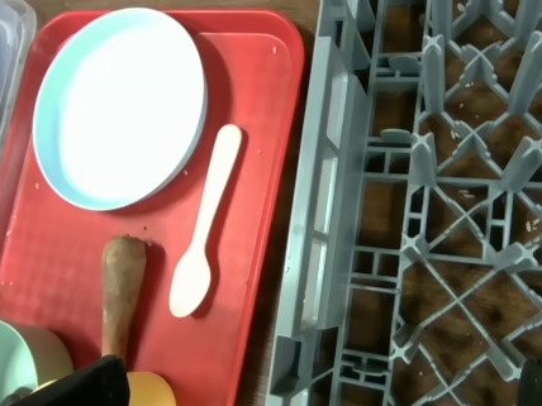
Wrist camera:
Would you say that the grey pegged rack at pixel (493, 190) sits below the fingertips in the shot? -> no
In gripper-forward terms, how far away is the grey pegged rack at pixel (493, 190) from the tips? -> 0.181m
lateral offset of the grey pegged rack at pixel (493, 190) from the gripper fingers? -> 0.109m to the right
